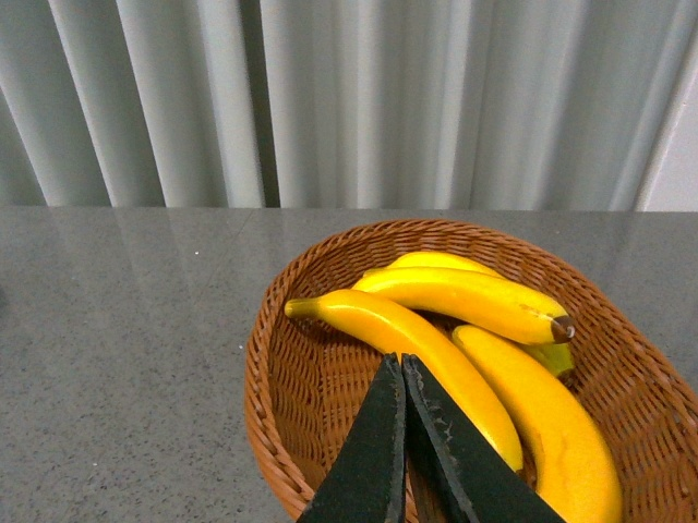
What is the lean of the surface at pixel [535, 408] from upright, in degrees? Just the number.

63

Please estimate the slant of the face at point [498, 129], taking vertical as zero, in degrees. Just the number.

1

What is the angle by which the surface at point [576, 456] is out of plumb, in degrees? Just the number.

86

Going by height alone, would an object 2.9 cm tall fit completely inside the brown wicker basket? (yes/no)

yes

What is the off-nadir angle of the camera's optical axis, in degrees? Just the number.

60

